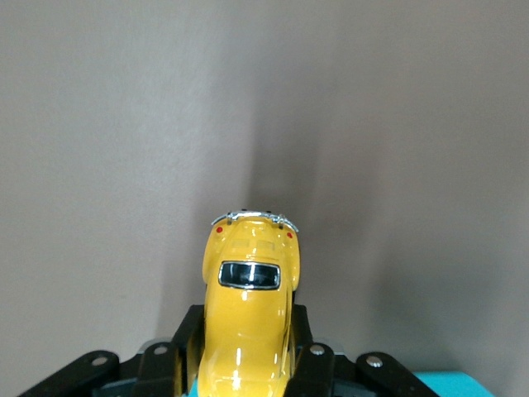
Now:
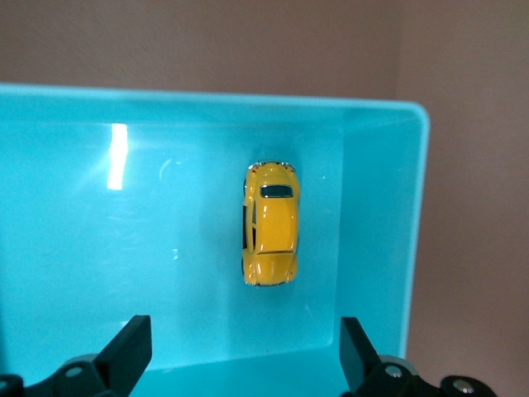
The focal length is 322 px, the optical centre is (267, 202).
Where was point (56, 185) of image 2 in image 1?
out of view
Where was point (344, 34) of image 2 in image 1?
[481, 304]
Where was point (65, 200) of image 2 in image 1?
out of view
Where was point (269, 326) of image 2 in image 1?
out of view
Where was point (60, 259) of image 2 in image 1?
out of view
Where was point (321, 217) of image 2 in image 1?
out of view
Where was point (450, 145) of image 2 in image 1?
out of view
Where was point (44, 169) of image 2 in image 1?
out of view
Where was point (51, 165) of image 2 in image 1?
out of view
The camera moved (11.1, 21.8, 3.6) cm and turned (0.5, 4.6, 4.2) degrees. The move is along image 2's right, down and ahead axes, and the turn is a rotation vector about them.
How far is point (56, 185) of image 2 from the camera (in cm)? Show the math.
Same point in image 1: out of view, so can't triangulate
Depth ≈ 23.1 cm
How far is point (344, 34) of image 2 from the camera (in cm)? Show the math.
Same point in image 1: (481, 304)
Lens distortion: small
Corrected for the turn = (481, 304) rotated by (-0.5, -4.6, -4.2) degrees = (453, 288)
Shift in y = 288 − 34 = 254 px
Pixels from centre = 288 − 202 = 86 px
Depth = (focal length × move down − pixels from centre × move ahead) ÷ shift = (322 × 21.8 − 86 × 3.6) ÷ 254 = (7019.6 − 309.6) ÷ 254 = 6710 ÷ 254 = 26.4 cm
